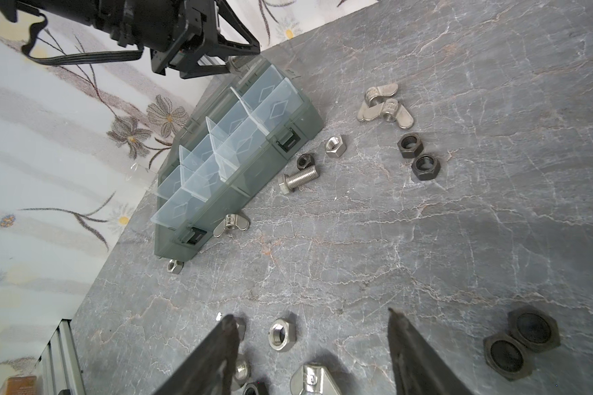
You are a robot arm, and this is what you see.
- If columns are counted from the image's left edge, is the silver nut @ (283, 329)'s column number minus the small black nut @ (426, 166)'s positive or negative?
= negative
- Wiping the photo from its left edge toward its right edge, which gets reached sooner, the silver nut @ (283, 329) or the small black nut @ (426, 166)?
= the silver nut
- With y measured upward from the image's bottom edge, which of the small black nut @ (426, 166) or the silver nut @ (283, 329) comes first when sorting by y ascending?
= the silver nut
